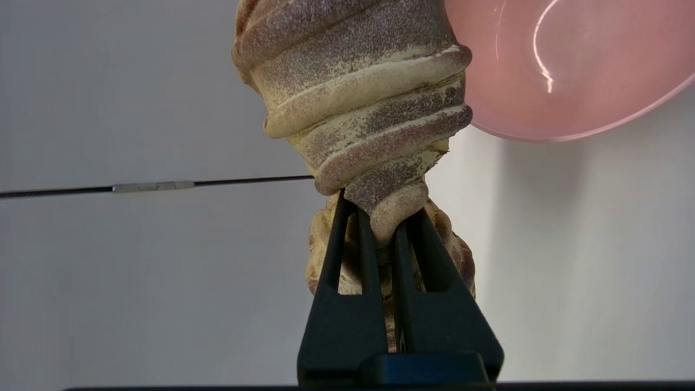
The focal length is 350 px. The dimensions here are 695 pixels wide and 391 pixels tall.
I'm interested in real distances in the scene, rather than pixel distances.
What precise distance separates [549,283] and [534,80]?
0.480ft

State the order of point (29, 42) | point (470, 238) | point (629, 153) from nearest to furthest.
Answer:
point (629, 153) → point (470, 238) → point (29, 42)

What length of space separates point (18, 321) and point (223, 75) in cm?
38.0

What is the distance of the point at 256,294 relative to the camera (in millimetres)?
478

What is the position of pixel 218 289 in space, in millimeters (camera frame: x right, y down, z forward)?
(-179, 118, 465)

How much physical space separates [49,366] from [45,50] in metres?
0.372

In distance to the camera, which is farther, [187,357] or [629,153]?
[187,357]

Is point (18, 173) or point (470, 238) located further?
point (18, 173)

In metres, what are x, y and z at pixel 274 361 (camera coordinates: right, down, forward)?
(-0.111, 0.227, 0.492)

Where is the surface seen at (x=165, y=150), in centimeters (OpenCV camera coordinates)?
(-22.9, -6.2, 42.7)

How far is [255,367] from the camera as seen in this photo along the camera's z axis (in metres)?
0.486

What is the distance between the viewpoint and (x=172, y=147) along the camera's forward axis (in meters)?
0.429

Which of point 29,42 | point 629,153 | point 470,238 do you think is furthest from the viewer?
point 29,42

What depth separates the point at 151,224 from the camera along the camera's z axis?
1.415 ft

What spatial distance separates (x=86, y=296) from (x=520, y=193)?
0.496m

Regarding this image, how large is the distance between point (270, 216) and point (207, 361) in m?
0.212

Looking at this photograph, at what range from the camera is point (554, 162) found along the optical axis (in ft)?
0.821

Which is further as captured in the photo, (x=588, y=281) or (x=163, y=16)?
(x=163, y=16)

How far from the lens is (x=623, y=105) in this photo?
0.579 feet

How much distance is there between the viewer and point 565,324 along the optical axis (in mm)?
254

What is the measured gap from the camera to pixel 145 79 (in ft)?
1.371

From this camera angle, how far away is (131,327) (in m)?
0.441

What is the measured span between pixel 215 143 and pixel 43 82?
7.52 inches
